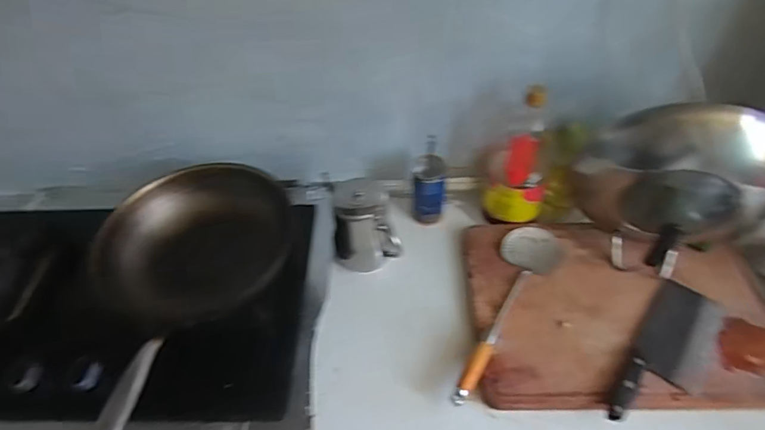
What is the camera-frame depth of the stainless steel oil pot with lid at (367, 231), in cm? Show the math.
Edges: (367, 178), (367, 272)
True span across the view ≈ 16.9 cm
Span in pixels = 272 - 178 = 94 px
Focal length ≈ 480 px
Depth = focal length * true span / span in pixels = 480 * 16.9 / 94 = 86.3 cm
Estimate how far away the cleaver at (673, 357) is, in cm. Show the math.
Edges: (674, 281), (617, 420)
True span across the view ≈ 23.8 cm
Span in pixels = sqrt((674 - 617)^2 + (420 - 281)^2) = 150 px
Depth = focal length * true span / span in pixels = 480 * 23.8 / 150 = 76.2 cm
